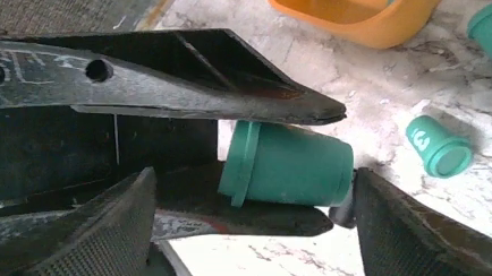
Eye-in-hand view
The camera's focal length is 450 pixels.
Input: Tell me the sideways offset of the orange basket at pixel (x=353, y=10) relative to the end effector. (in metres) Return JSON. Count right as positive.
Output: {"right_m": 0.095}
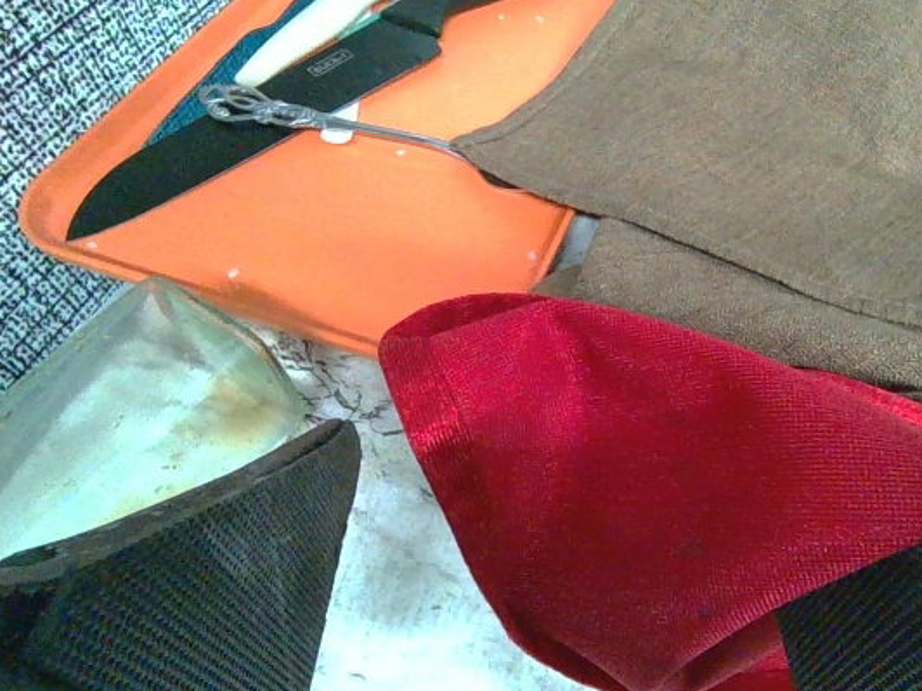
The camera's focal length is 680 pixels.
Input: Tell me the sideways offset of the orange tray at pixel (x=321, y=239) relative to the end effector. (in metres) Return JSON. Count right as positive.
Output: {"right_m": -0.090}
